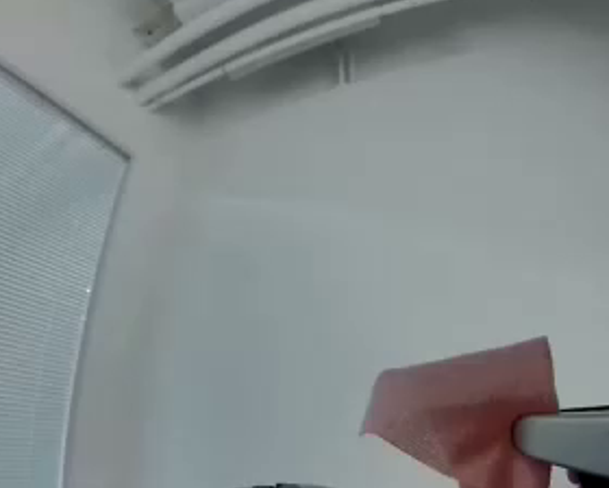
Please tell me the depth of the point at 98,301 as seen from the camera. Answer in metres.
1.362 m.

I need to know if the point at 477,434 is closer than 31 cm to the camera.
Yes.

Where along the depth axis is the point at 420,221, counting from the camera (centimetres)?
115.5 cm.

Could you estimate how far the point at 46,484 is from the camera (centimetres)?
88.8 cm.

